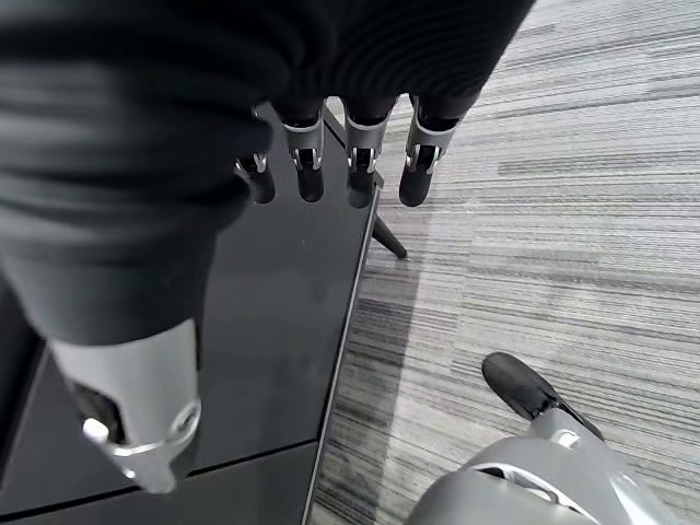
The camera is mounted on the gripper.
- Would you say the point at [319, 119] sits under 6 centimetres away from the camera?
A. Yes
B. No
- B
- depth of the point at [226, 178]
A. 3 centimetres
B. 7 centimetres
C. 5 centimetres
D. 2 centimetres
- B
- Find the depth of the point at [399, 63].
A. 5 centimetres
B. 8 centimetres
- B
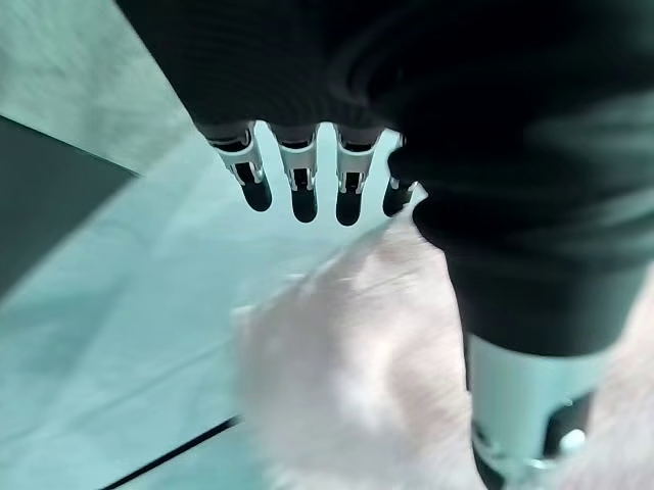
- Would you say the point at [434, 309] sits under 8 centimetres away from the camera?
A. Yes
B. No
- B
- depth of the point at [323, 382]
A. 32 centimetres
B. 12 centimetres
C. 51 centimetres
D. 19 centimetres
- D
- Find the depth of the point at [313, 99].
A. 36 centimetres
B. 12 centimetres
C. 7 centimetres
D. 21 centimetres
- C
